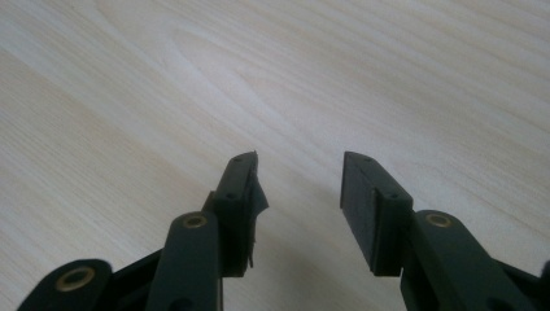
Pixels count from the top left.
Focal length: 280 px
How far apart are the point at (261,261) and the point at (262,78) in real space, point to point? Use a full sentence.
The vector from the point at (261,261) to the point at (262,78) has a length of 97 mm.
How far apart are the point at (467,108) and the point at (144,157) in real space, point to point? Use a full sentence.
The vector from the point at (467,108) to the point at (144,157) has a length of 172 mm.
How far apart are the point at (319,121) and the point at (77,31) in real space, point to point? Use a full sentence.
The vector from the point at (319,121) to the point at (77,31) has a length of 162 mm.
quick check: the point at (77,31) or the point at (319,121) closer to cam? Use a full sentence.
Of the point at (77,31) and the point at (319,121), the camera is closer to the point at (319,121).
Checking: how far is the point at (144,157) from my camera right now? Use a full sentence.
The distance between the lens and the point at (144,157) is 157 mm.
